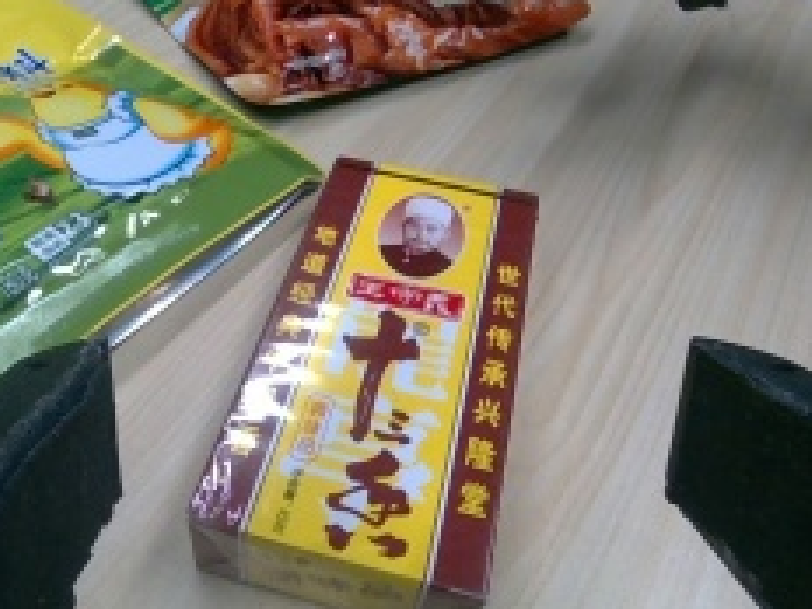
Query: Could you tell me the width of the yellow-and-maroon box? (in metres) Digits only.
Result: 0.058
Query: How far off is the yellow-and-maroon box from whoever took this picture? (in metres) Digits only.
Result: 0.152
